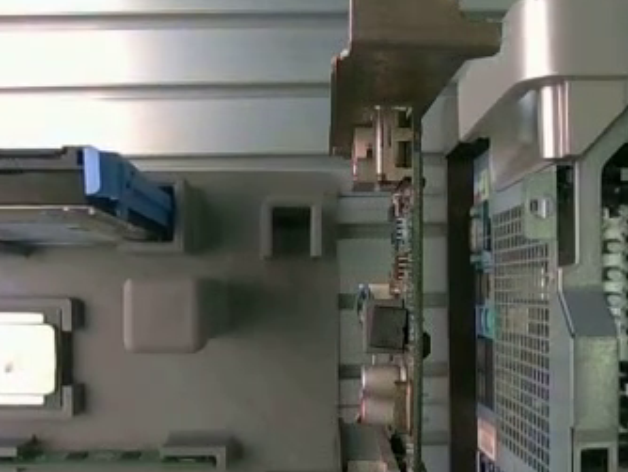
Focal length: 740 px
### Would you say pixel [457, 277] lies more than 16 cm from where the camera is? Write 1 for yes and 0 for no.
1

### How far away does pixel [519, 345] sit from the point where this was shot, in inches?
Around 12 in.

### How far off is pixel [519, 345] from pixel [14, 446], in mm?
266 mm

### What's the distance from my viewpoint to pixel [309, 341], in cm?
It's roughly 41 cm from the lens.

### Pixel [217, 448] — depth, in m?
Estimated at 0.38 m.

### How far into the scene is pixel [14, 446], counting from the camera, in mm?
387 mm or so.

